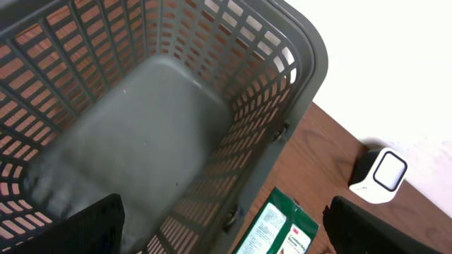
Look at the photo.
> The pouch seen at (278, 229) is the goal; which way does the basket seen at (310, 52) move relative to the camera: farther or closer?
farther
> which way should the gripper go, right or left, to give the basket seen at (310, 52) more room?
left
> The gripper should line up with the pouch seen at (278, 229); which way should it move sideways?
right
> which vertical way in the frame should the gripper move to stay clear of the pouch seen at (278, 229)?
up
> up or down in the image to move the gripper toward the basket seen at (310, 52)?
up
